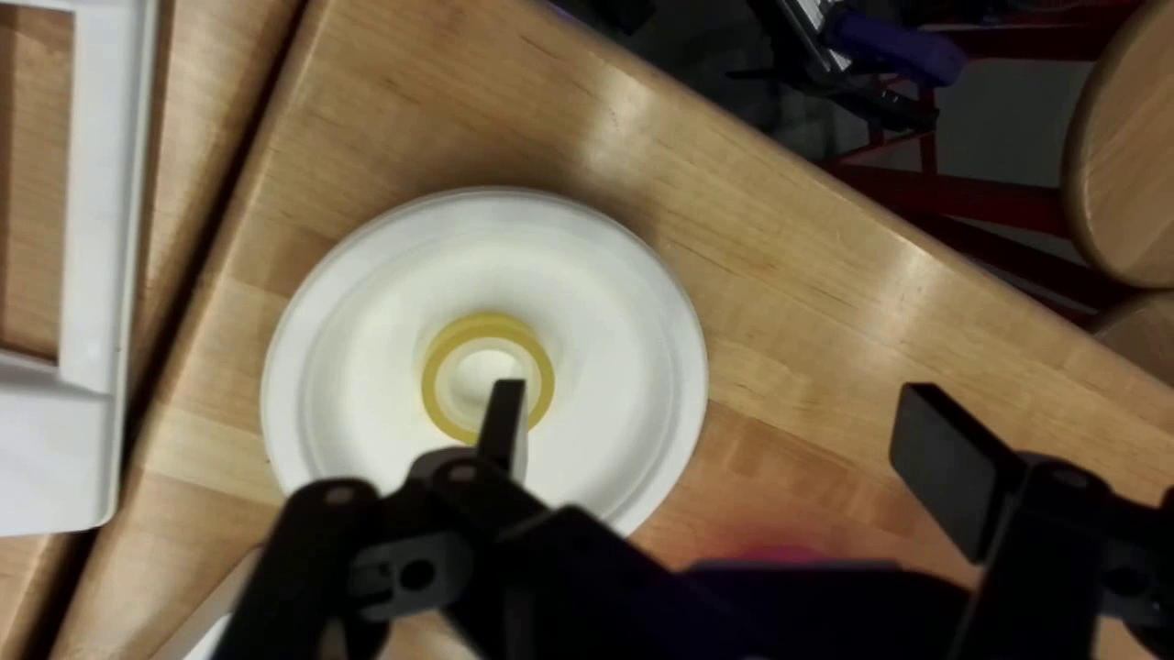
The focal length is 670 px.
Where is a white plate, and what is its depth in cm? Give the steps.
Location: (634, 366)
Edges: (276, 327), (707, 377)
Size in pixels = sqrt((707 - 276)**2 + (377 - 327)**2) = 434 px
Actual size ~ 14.8 cm
Depth = focal length * actual size / size in pixels = 670 * 14.8 / 434 = 22.8 cm
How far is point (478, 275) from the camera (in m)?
0.23
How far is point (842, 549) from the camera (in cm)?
33.2
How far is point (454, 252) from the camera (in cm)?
22.0
